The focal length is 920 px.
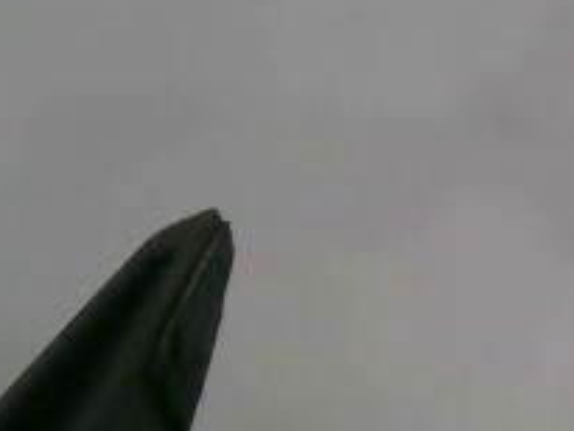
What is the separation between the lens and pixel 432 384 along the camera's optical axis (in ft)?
1.217

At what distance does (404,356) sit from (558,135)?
127 mm

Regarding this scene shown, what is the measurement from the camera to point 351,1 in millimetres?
261

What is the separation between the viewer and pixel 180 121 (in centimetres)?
30.9

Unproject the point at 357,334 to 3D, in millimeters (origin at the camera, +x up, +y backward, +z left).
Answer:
(-46, -360, -28)

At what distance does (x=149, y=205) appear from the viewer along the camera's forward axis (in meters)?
0.340

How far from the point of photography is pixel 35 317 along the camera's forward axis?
40.5cm

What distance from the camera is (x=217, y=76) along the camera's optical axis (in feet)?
0.959

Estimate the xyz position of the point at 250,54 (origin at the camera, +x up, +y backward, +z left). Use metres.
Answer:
(0.047, -0.283, 0.009)

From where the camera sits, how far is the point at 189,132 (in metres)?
0.312

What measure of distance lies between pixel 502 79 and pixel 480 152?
29mm

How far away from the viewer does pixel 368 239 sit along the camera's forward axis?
0.323 meters

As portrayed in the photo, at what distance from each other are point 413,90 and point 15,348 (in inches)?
9.11

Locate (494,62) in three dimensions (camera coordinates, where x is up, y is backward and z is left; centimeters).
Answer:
(4.4, -26.1, -6.0)

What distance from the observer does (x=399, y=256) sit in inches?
12.78
